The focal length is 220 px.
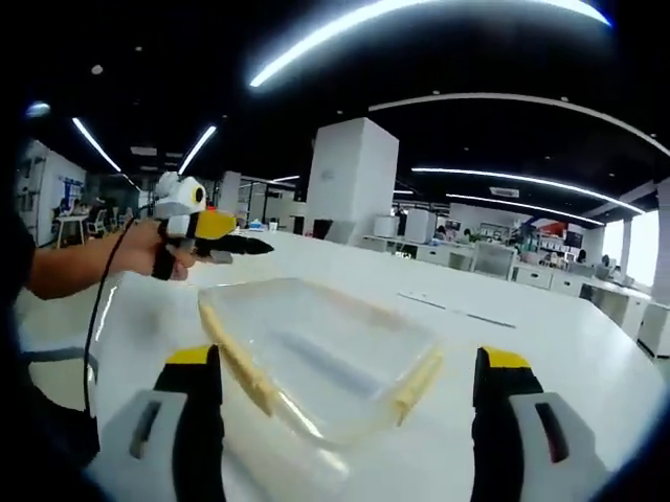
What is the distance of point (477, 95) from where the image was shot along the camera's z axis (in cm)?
177.3

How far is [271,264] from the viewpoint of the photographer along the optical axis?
0.631 m

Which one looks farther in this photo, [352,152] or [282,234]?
[352,152]

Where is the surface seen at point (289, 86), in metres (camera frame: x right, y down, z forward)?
(-0.801, -2.341, 2.321)

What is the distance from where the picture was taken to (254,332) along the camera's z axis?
0.252 m

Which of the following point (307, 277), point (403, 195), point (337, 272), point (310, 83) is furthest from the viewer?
point (403, 195)

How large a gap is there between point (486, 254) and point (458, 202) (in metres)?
3.697

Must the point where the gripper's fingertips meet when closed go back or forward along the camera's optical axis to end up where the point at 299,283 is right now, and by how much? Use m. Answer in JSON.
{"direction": "forward", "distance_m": 0.118}

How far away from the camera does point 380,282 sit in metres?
0.582

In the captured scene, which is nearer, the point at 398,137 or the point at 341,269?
the point at 341,269

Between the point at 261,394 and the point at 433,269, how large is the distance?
0.919 m

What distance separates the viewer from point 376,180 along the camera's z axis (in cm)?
330.2

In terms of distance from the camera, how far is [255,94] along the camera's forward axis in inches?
96.91

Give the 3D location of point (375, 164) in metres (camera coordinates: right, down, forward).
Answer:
(0.435, -1.404, 3.216)

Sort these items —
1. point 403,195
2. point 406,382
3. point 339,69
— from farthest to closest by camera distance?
point 403,195
point 339,69
point 406,382

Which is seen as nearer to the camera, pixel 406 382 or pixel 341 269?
pixel 406 382

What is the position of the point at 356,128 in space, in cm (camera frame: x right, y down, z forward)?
(13.9, -193.2, 296.5)

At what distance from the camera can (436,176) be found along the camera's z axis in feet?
16.605

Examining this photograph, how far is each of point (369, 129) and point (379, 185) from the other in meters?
0.931

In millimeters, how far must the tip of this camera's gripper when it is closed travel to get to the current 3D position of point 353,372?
101

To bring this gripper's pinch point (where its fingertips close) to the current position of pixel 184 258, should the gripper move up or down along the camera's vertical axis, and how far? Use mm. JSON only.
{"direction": "up", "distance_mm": 50}

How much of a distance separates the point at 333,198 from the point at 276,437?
3347 mm

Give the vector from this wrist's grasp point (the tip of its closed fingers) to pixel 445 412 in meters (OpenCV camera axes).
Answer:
(0.076, 0.085, 0.017)

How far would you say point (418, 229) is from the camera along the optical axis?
250.1cm

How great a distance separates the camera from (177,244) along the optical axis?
0.731 ft

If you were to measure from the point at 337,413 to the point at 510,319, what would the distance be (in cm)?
42.5

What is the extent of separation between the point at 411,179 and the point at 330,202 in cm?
296.9
